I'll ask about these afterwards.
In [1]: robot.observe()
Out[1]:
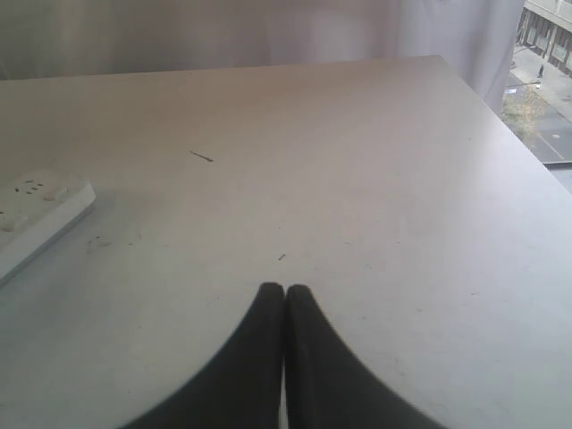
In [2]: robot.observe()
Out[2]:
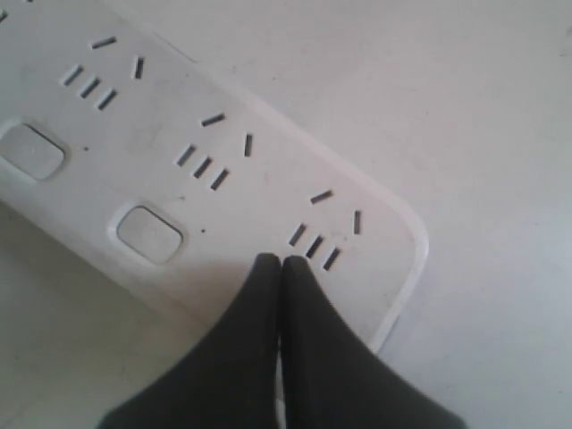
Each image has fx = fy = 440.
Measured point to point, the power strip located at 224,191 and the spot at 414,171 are seven centimetres apart.
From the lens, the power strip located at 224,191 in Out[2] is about thirteen centimetres away.
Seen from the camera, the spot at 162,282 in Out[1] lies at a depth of thirty-three centimetres.
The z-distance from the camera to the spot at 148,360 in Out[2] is fourteen centimetres.
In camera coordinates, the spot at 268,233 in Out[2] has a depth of thirteen centimetres.
